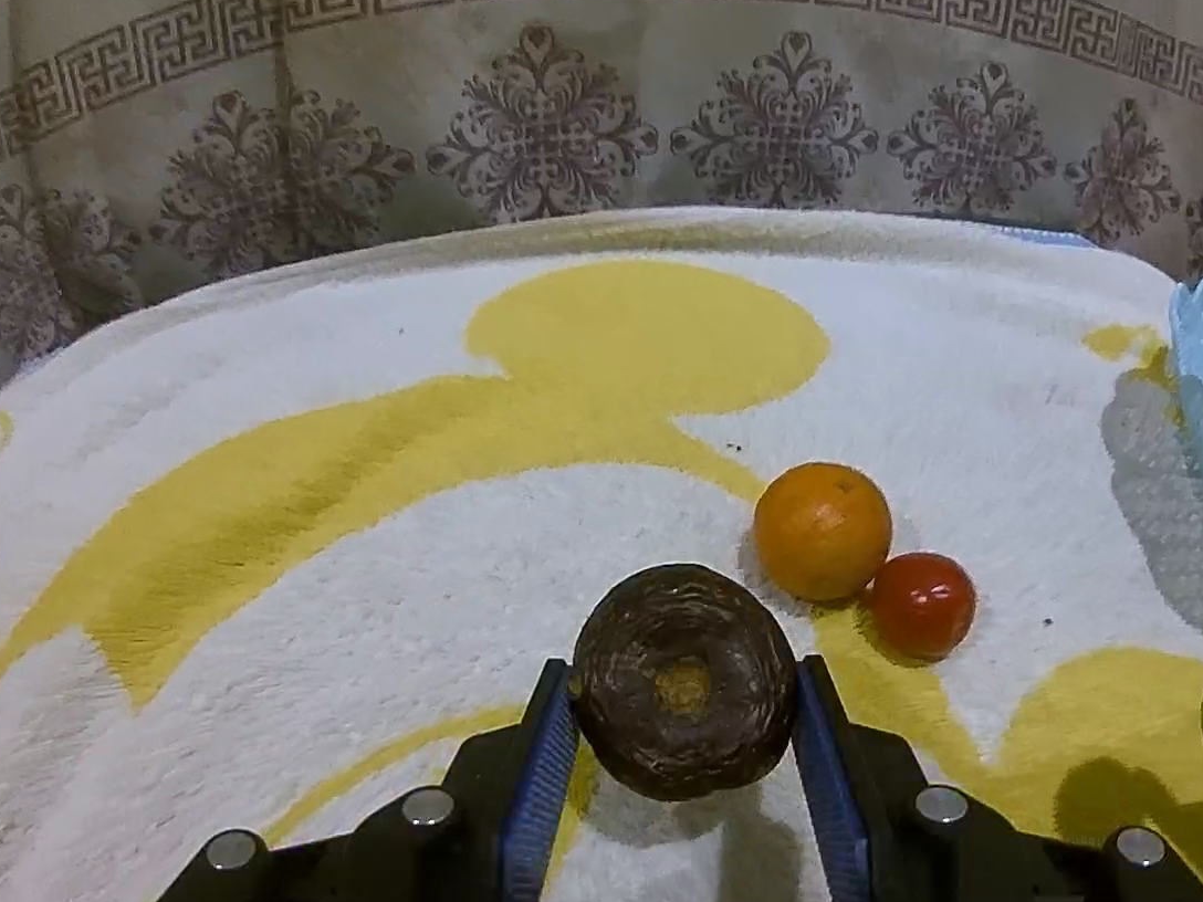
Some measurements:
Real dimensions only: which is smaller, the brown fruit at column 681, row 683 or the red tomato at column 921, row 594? the red tomato
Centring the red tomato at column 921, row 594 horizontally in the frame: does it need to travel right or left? left
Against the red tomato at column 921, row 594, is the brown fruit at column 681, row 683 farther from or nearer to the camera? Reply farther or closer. closer
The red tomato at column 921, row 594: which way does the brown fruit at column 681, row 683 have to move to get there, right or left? right
